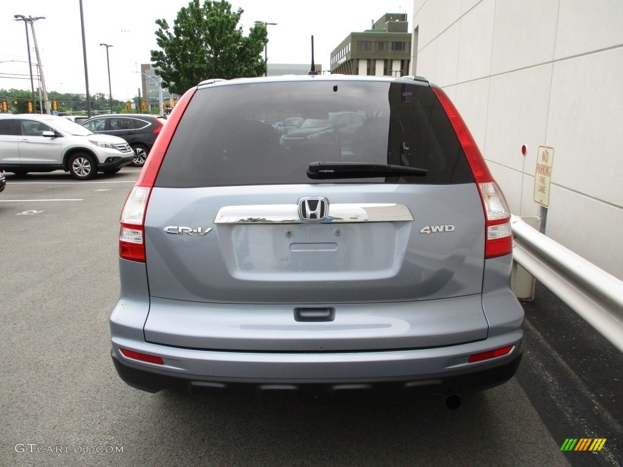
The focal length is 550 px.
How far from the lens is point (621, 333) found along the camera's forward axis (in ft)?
8.91

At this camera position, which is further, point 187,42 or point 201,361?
point 187,42

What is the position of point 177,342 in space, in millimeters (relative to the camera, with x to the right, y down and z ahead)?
(-577, 467, 2367)

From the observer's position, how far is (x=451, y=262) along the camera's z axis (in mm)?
2410

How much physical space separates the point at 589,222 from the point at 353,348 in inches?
167

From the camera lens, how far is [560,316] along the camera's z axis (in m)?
4.60

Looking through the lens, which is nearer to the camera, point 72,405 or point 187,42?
point 72,405

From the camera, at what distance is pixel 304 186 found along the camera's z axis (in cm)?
240

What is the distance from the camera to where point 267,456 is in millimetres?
2703

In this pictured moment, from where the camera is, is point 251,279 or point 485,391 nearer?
point 251,279

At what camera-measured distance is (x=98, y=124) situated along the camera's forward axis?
19656mm

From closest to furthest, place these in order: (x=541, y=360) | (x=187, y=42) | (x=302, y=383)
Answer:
(x=302, y=383) < (x=541, y=360) < (x=187, y=42)

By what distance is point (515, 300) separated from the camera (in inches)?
101

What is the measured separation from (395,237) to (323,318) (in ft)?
1.54

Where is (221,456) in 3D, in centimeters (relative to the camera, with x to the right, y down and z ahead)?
(-44, 110, 271)

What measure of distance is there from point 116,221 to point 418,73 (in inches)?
588

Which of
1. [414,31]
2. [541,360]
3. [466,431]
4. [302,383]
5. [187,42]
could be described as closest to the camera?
[302,383]

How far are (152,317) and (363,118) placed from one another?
4.45ft

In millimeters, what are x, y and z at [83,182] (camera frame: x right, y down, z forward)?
(-6359, -1435, 15359)

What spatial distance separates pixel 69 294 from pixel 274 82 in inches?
141

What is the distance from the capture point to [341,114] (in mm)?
2668

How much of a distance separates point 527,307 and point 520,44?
189 inches

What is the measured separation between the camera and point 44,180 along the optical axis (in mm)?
15852
